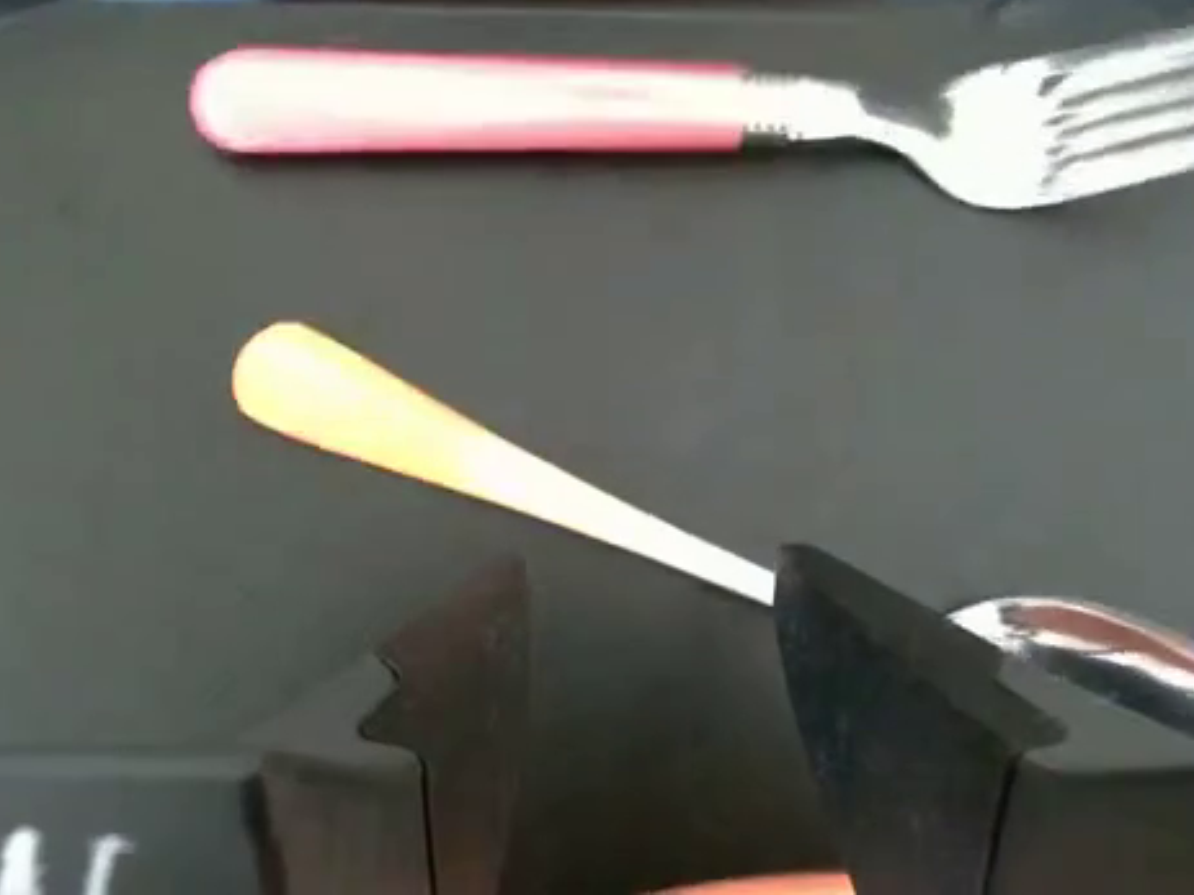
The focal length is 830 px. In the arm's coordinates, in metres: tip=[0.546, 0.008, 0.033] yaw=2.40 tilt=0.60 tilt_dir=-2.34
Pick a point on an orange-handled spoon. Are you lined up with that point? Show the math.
Orange-handled spoon: at (439, 444)
Where the gripper would land, going straight down: (630, 587)
Gap right in the image ≈ -0.032 m
Gap up in the image ≈ 0.023 m
Image right, in the arm's axes = (cos(yaw), sin(yaw)) = (cos(2.40), sin(2.40)) = (-0.737, 0.675)
Image up, in the arm's axes = (-sin(yaw), cos(yaw)) = (-0.675, -0.737)
Move = gap right × image right + gap up × image up = -0.032 × (-0.737, 0.675) + 0.023 × (-0.675, -0.737) = (0.008, -0.039) m
New position = tip + move = (0.546, 0.008) + (0.008, -0.039) = (0.554, -0.031) m
Distance to move = √(0.008² + (-0.039)²) = 0.040 m
Lined up (within 0.02 m)? 0.040 ≥ 0.02, so no
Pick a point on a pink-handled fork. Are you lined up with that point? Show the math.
Pink-handled fork: at (514, 101)
Where the gripper would land, going straight down: (630, 587)
Gap right in the image ≈ -0.020 m
Gap up in the image ≈ 0.082 m
Image right, in the arm's axes = (cos(yaw), sin(yaw)) = (cos(2.40), sin(2.40)) = (-0.737, 0.675)
Image up, in the arm's axes = (-sin(yaw), cos(yaw)) = (-0.675, -0.737)
Move = gap right × image right + gap up × image up = -0.020 × (-0.737, 0.675) + 0.082 × (-0.675, -0.737) = (-0.041, -0.074) m
New position = tip + move = (0.546, 0.008) + (-0.041, -0.074) = (0.505, -0.066) m
Distance to move = √((-0.041)² + (-0.074)²) = 0.085 m
Lined up (within 0.02 m)? 0.085 ≥ 0.02, so no
